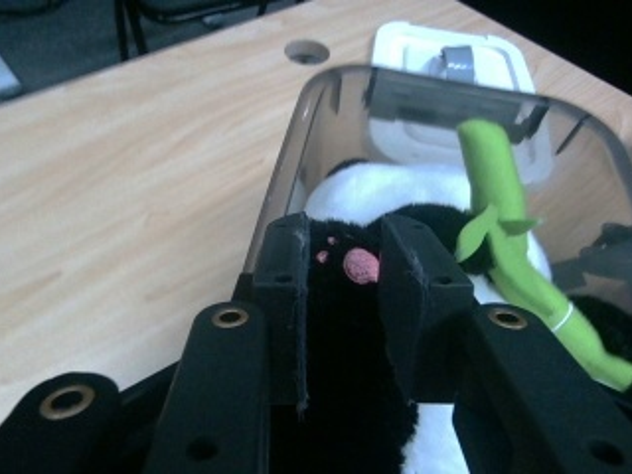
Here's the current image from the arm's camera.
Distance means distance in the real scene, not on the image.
Straight-line distance, pixel (382, 123) to pixel (259, 135): 17.0cm.
When pixel (259, 135) and pixel (44, 184) are compared by distance to the camera, the closer is pixel (44, 184).
Looking at pixel (34, 182) and pixel (145, 125), what sits nearer the lens is pixel (34, 182).
From the lens, pixel (97, 188) is about 33.0cm away.
Relative to the camera, pixel (382, 123) sits at a depth of 24.2cm.
